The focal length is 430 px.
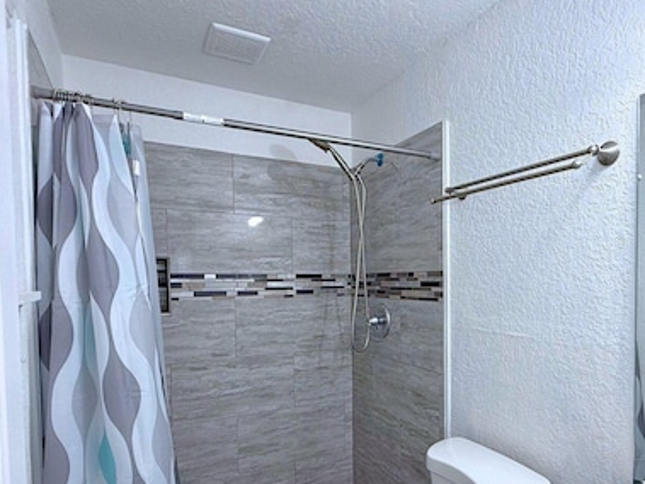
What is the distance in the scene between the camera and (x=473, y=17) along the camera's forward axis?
165 centimetres

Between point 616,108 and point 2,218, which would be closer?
point 2,218

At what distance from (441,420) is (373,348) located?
669 millimetres

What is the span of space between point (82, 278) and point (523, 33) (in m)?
1.57

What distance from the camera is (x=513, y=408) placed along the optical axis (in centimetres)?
135

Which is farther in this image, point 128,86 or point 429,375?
point 128,86

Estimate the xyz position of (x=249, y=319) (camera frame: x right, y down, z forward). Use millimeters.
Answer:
(-359, 421, 2335)

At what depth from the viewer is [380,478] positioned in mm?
2120

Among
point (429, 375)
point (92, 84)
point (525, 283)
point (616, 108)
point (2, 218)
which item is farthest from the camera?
point (92, 84)

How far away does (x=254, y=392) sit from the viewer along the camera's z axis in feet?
7.56

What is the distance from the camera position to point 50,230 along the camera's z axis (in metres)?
1.43

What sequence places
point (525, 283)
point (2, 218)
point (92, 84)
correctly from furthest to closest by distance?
point (92, 84) > point (525, 283) > point (2, 218)

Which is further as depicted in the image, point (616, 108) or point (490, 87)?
point (490, 87)

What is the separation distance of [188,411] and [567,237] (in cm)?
190

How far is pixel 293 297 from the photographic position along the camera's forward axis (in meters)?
2.43

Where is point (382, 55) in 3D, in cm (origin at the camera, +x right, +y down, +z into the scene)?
(28, -79, 197)

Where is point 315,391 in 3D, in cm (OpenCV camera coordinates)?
(-2, 86, 243)

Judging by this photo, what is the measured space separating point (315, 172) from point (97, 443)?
1656 millimetres

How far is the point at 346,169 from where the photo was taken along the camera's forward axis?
7.01 ft

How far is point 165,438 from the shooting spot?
1.37 meters

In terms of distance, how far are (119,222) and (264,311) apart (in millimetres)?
1053

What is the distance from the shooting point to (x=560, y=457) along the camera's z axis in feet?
3.80

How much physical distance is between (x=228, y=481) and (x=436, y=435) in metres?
1.16
